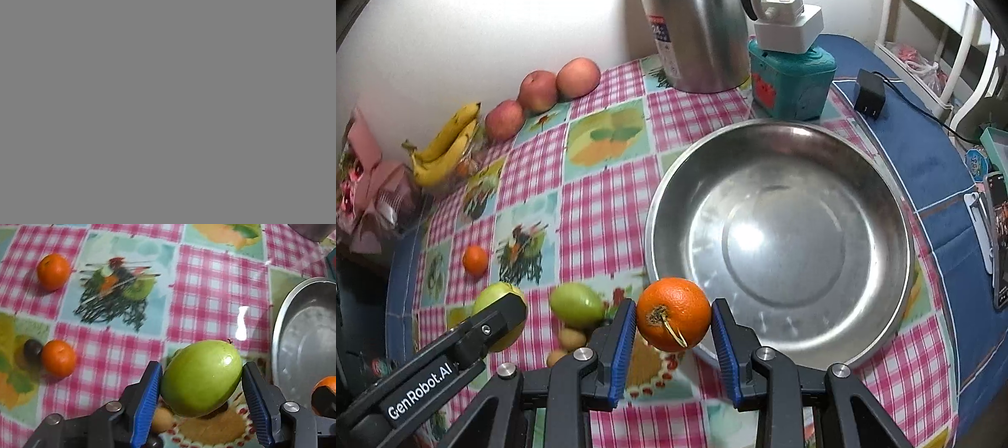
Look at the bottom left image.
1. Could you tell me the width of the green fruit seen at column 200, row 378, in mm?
around 48 mm
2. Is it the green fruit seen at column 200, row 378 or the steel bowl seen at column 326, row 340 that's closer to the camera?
the green fruit
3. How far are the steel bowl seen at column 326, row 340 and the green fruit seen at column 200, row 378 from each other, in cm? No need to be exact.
around 25 cm
